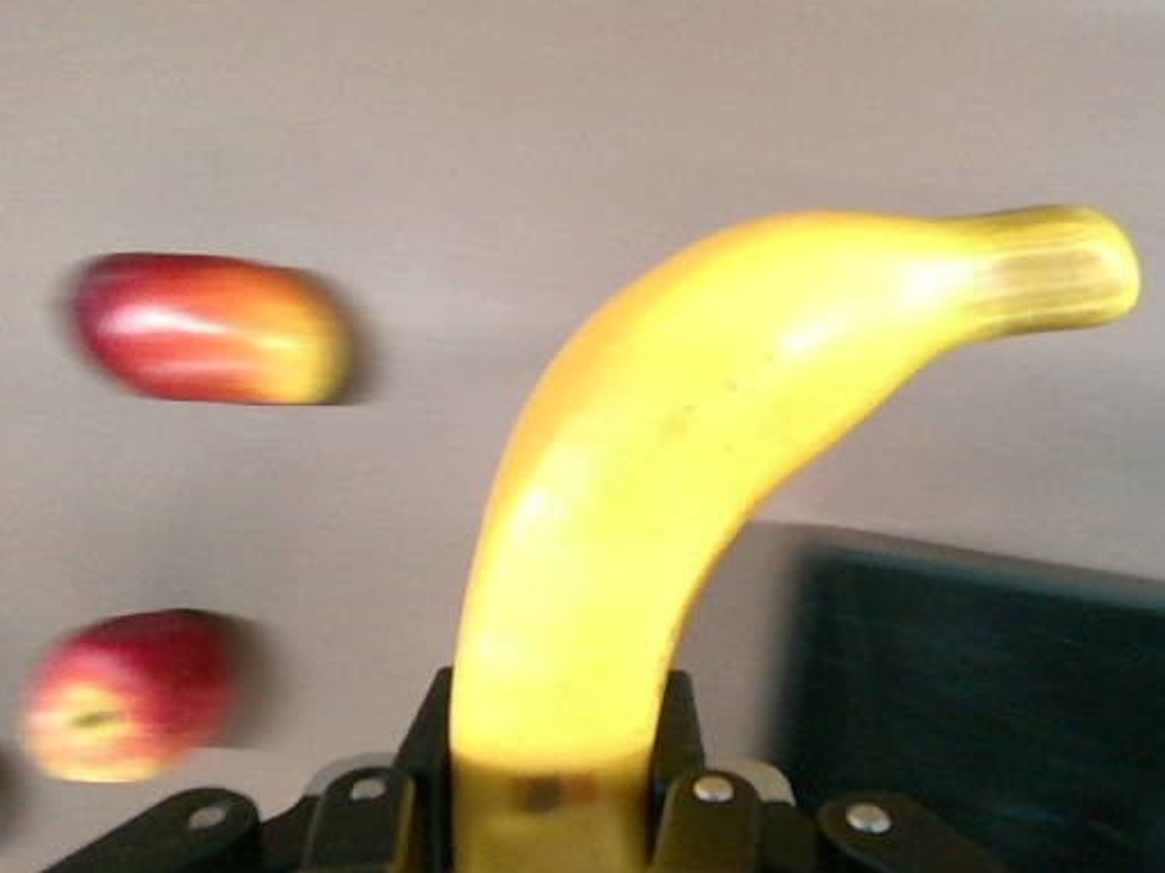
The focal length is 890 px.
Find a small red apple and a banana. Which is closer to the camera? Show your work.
Small red apple: at (131, 691), depth ≈ 36.4 cm
Banana: at (748, 349), depth ≈ 12.6 cm
Depths: 12.6 < 36.4
Closer to the camera: banana
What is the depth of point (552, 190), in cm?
39.0
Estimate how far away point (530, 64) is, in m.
0.39
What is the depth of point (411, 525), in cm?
40.7
